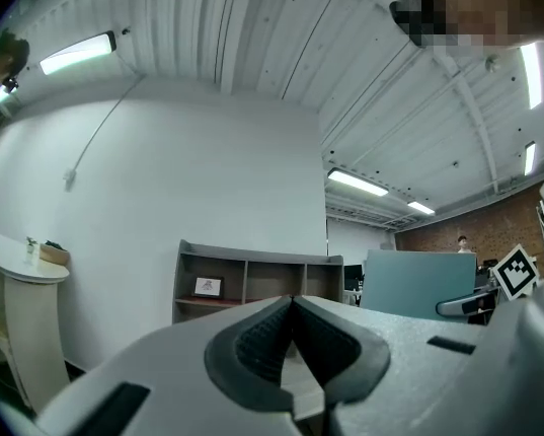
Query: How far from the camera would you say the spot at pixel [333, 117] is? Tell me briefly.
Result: The estimated depth of the spot at pixel [333, 117] from the camera is 149.0 cm.
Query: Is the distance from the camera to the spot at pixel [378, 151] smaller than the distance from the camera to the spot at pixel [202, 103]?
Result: No
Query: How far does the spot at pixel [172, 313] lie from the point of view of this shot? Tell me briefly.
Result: The z-distance from the camera to the spot at pixel [172, 313] is 52.5 cm.
